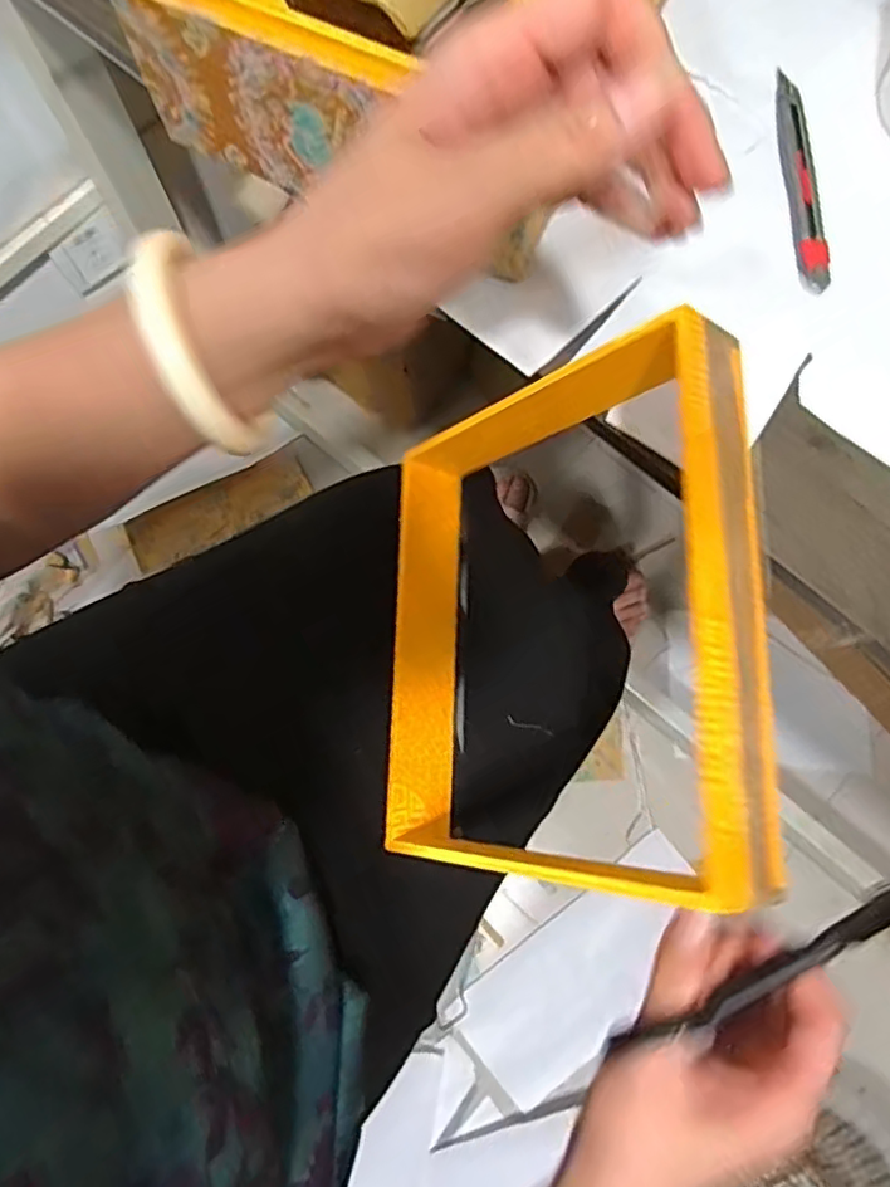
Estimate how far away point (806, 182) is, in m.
0.428
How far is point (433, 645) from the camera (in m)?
0.338
